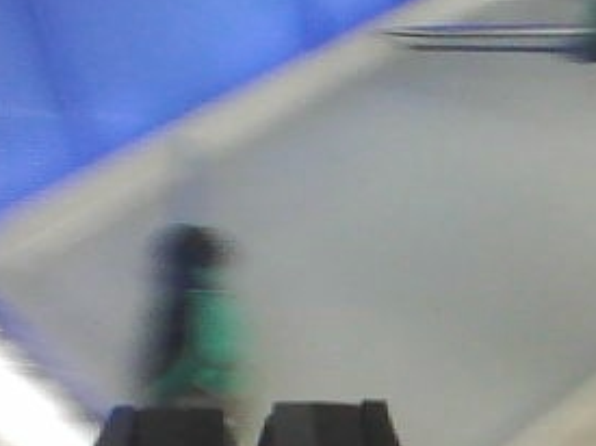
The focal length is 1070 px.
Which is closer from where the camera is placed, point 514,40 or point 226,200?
point 226,200

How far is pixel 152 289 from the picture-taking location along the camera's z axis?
0.404 m

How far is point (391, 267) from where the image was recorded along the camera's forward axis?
1.255 feet

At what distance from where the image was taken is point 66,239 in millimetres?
444

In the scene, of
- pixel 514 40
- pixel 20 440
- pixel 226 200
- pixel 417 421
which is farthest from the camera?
pixel 514 40

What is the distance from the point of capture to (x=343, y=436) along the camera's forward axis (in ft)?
0.349

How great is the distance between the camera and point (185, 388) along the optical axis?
33.8 cm

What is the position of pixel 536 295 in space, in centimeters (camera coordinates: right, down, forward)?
(7.8, 2.4, 35.4)

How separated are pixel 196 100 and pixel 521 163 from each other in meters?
0.155

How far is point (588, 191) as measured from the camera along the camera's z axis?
0.399 metres

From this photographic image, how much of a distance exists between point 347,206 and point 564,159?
8.6 cm

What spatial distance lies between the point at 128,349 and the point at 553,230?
0.156m

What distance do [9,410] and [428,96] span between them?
23.3 cm

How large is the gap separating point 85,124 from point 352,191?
122 mm

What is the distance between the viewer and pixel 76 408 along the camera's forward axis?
14.09 inches

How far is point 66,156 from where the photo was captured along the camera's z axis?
1.505 ft

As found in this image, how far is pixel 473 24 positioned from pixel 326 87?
3.42 inches

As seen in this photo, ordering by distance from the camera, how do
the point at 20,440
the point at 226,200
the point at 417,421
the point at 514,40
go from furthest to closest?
the point at 514,40, the point at 226,200, the point at 20,440, the point at 417,421

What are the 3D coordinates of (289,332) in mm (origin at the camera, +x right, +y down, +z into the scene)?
(-3, 37, 364)

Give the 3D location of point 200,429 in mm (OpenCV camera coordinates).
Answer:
(-10, 21, 106)

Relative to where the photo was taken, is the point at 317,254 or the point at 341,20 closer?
the point at 317,254

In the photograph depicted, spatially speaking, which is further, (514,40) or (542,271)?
(514,40)

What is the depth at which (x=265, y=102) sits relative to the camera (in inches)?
19.57
